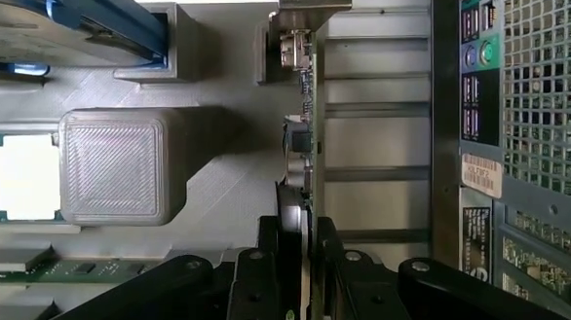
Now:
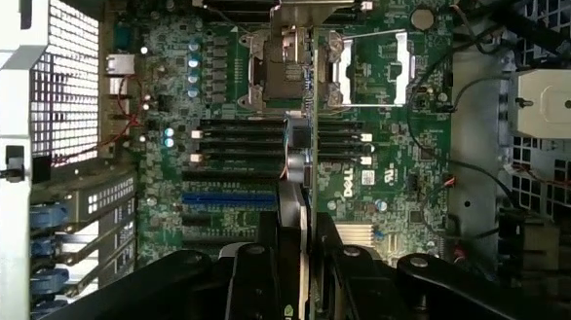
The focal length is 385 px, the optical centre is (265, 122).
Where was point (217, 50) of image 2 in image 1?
out of view
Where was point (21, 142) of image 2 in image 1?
out of view
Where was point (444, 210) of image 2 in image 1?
out of view
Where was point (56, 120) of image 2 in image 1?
out of view
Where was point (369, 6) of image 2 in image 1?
out of view
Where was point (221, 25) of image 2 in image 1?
out of view
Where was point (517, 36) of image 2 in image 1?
out of view
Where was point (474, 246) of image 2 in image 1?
out of view
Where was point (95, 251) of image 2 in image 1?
out of view
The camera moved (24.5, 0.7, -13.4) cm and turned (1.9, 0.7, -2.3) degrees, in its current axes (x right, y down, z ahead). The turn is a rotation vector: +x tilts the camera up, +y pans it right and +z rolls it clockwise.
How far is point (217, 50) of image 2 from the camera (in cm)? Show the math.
Match in image 1: out of view, so can't triangulate
Depth by eye ~ 34.2 cm
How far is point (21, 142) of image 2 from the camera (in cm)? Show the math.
Match in image 1: out of view, so can't triangulate
Depth by eye ~ 20.0 cm
